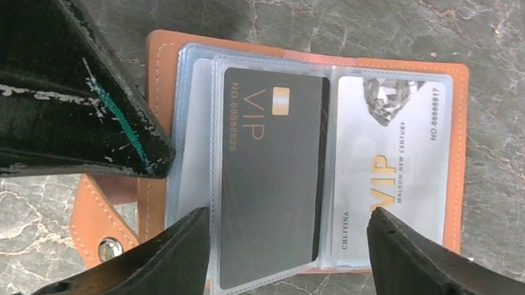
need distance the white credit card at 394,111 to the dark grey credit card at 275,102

0.060 meters

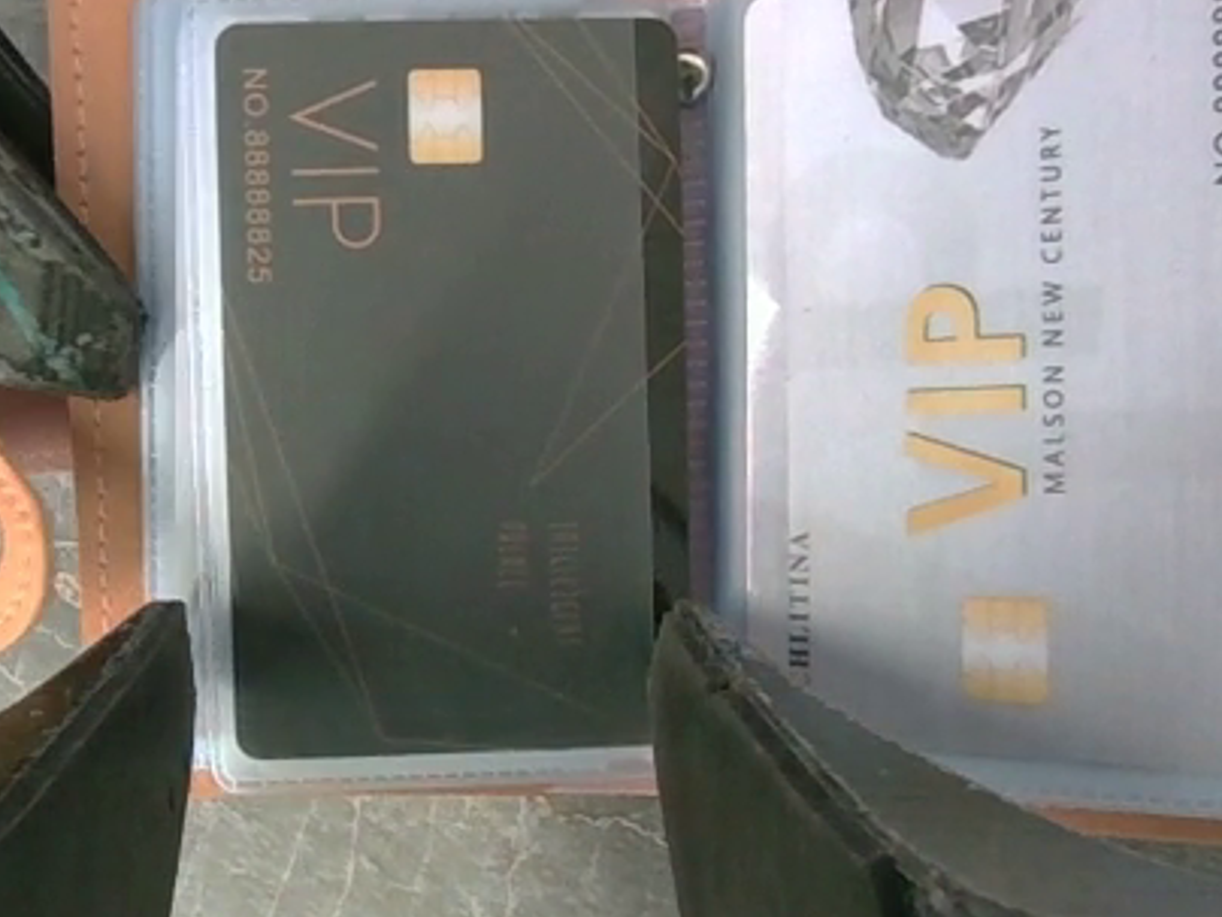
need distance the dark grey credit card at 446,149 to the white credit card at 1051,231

0.066 meters

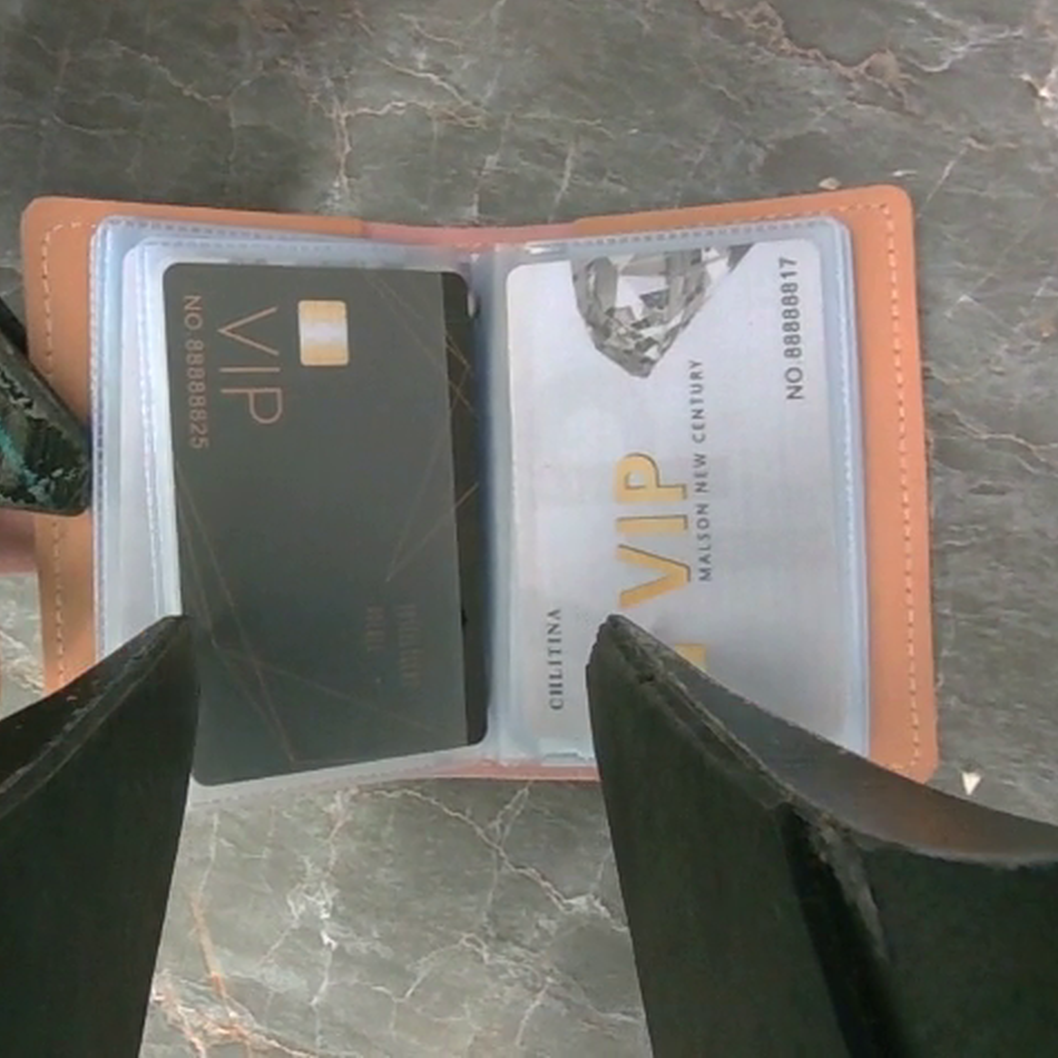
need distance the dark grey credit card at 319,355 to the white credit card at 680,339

0.063 meters

